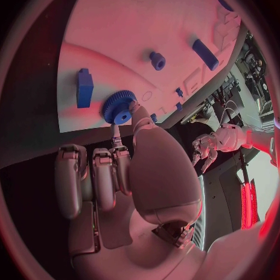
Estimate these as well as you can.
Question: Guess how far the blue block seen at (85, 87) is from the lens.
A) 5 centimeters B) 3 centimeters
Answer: A

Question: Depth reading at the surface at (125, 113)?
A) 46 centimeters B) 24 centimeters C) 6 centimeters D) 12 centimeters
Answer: D

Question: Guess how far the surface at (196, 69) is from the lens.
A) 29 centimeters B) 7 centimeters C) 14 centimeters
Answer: C

